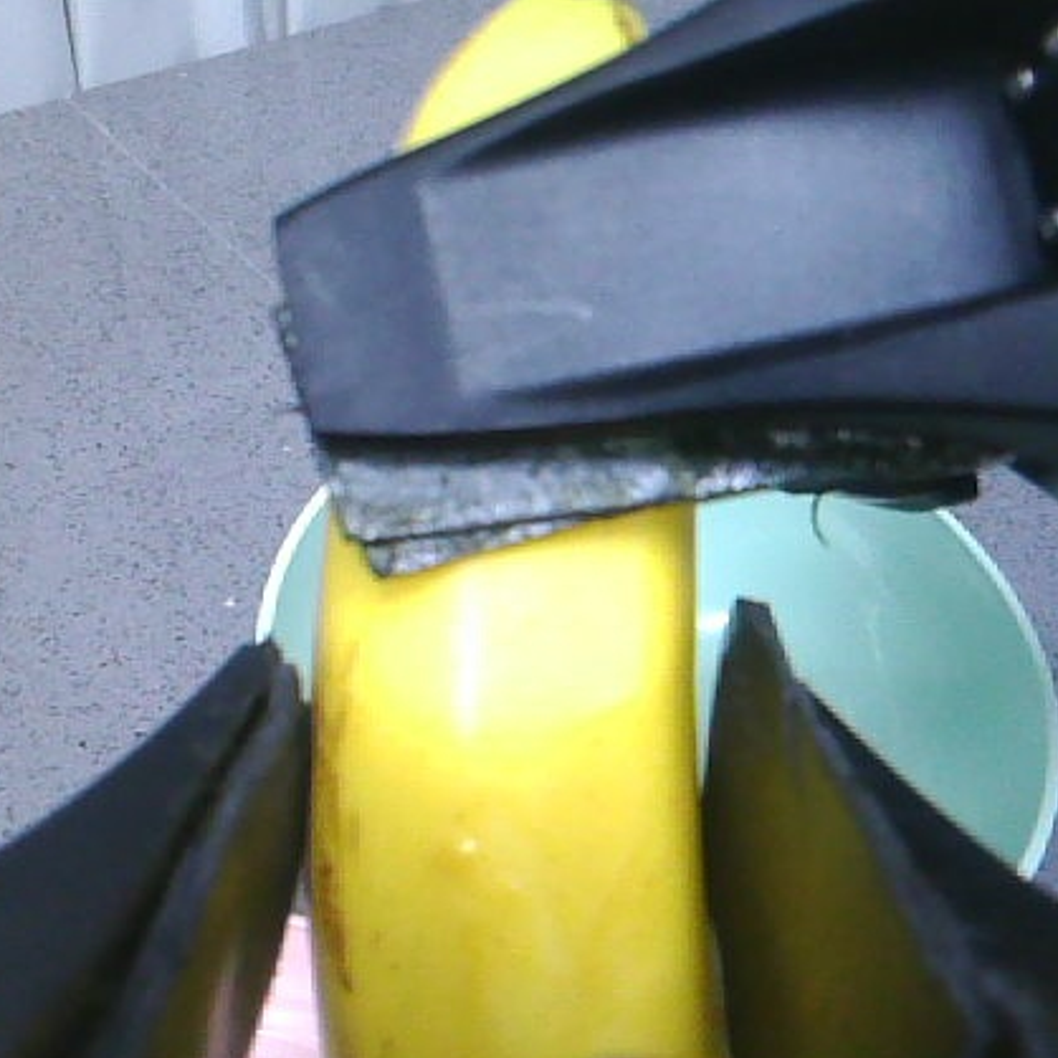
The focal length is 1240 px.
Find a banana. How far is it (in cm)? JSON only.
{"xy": [512, 942], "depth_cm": 10.2}
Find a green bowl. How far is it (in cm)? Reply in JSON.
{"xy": [904, 626], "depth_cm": 35.5}
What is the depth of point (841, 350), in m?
0.102
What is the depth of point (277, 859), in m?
0.106
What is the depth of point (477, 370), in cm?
10.4
